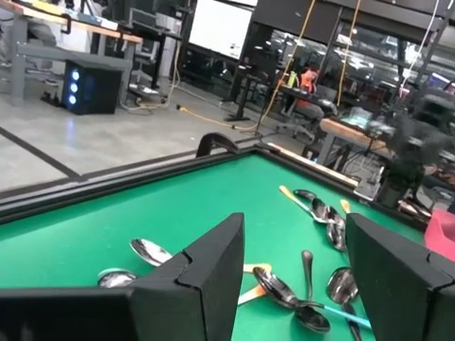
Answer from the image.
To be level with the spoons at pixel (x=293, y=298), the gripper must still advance 0.17 meters.
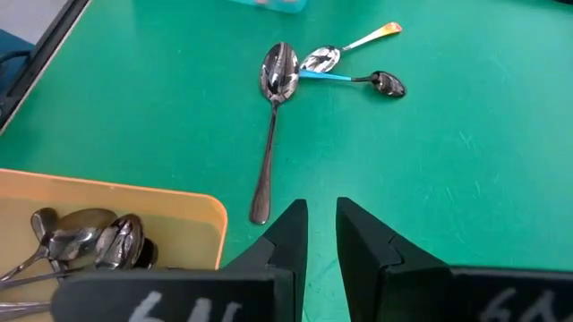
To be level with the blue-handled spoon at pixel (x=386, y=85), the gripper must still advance 0.27 meters.
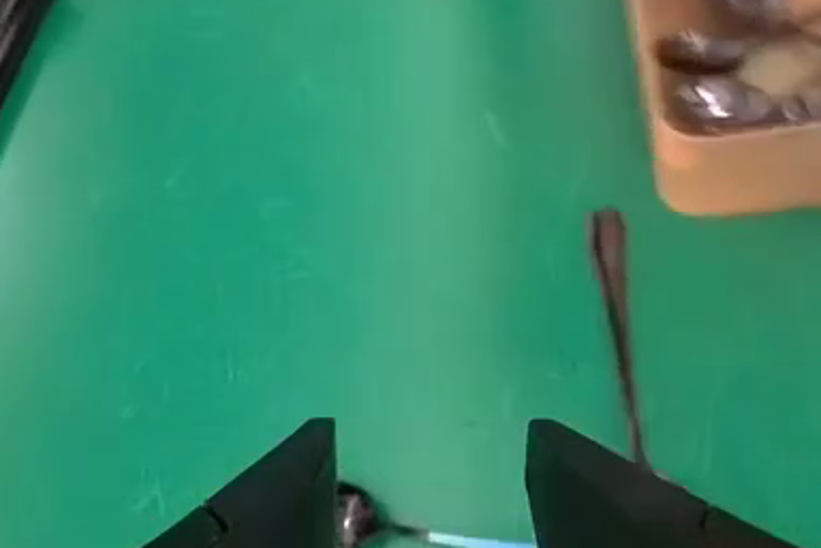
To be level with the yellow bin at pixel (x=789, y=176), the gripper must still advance 0.21 meters.
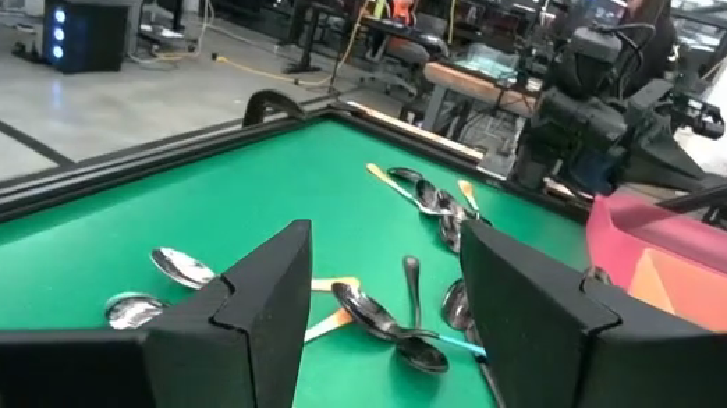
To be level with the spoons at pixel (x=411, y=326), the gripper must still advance 0.20 meters.
